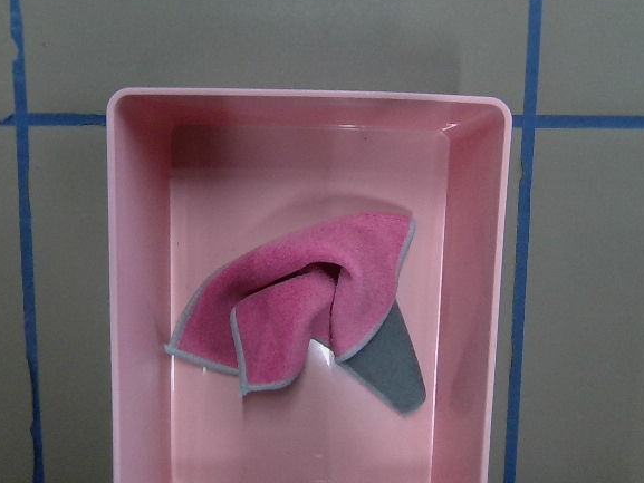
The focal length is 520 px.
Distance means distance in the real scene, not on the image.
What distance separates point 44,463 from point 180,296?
0.192m

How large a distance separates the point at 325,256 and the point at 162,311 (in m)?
0.142

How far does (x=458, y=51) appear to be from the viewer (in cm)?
40.8

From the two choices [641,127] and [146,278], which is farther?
[641,127]

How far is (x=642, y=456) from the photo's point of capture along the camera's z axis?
0.454 metres

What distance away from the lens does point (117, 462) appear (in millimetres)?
336

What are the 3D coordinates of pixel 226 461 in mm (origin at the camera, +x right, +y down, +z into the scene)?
(-82, 187, 440)

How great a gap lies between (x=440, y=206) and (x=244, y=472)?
0.277 m

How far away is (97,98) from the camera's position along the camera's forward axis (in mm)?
406

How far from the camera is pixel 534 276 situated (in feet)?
1.417

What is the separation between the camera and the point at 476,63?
1.345ft

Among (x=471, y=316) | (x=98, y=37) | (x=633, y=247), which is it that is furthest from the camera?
(x=633, y=247)

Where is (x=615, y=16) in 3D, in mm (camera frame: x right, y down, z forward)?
(233, -179, 409)

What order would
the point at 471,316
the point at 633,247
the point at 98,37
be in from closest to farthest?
the point at 471,316
the point at 98,37
the point at 633,247

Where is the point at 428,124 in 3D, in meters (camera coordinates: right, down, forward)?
(0.079, -0.088, 0.387)

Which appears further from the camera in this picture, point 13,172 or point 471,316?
point 13,172

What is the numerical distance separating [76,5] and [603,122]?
1.409 feet

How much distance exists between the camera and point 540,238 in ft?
1.405

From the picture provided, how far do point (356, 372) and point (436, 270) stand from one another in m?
0.106

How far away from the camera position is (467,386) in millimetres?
366

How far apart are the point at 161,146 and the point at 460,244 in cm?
23.8

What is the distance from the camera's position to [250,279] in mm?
393

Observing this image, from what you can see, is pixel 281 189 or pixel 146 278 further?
pixel 281 189
